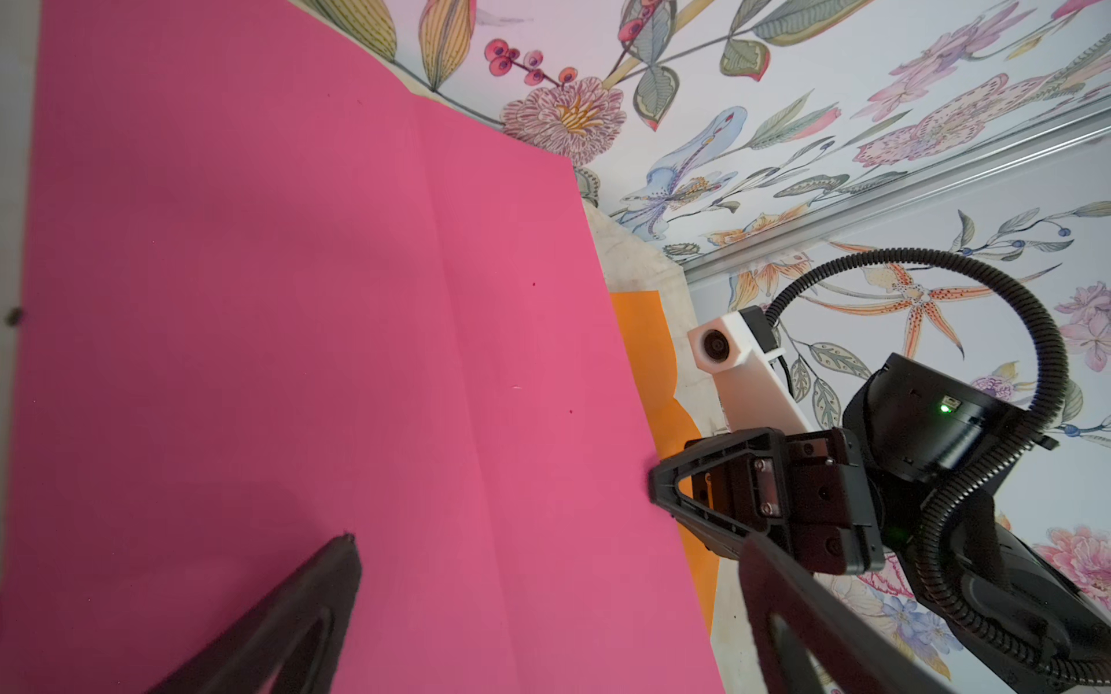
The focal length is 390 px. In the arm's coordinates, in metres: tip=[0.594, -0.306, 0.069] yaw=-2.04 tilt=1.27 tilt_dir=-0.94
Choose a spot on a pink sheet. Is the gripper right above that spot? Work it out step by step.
Pink sheet: pixel (322, 348)
Where the gripper would land: (434, 565)
Gap right in the image ≈ -0.047 m
Gap up in the image ≈ 0.049 m
Image right, in the arm's axes = (cos(yaw), sin(yaw)) = (cos(-2.04), sin(-2.04)) = (-0.452, -0.892)
Image up, in the arm's axes = (-sin(yaw), cos(yaw)) = (0.892, -0.452)
Move = gap right · image right + gap up · image up = -0.047 · (-0.452, -0.892) + 0.049 · (0.892, -0.452) = (0.065, 0.020) m
Target = tip + move = (0.594, -0.306) + (0.065, 0.020) = (0.659, -0.286) m
Length of the move = √(0.065² + 0.020²) = 0.068 m
Lined up (within 0.02 m)? 0.068 ≥ 0.02, so no
